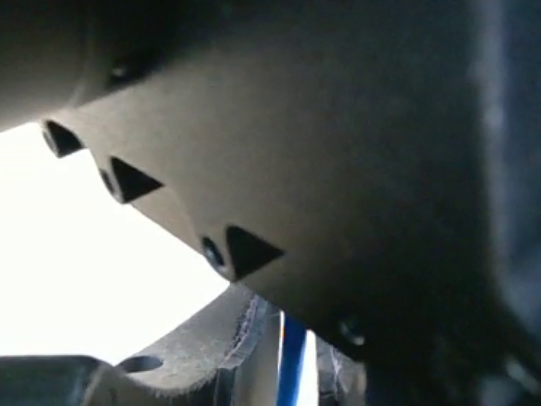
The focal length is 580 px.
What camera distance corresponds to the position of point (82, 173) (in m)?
0.200

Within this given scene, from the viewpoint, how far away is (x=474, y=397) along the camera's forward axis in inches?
1.31

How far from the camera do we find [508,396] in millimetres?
34

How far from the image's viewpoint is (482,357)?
40 mm

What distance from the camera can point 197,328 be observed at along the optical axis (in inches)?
3.72

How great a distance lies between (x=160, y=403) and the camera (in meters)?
0.046

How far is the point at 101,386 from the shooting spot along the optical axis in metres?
0.039

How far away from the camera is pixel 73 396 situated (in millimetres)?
36
